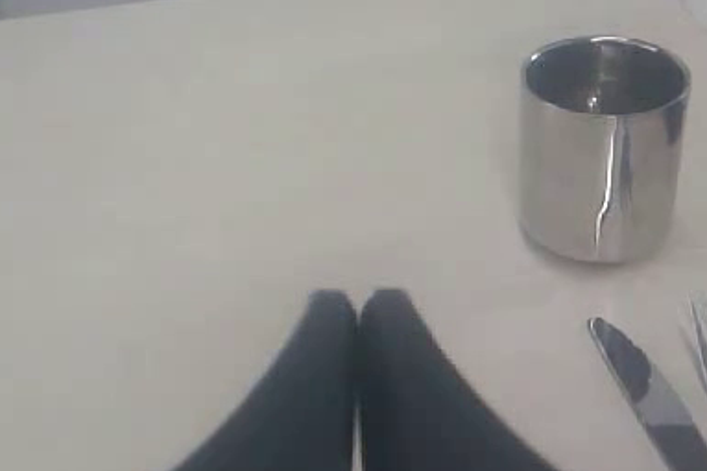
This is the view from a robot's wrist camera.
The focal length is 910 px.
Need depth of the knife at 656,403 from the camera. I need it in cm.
around 31.8 cm
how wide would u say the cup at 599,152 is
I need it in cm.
around 6.1 cm
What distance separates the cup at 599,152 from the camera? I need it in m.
around 0.344 m
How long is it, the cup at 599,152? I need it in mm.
around 94 mm
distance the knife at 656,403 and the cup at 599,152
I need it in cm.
around 9.1 cm
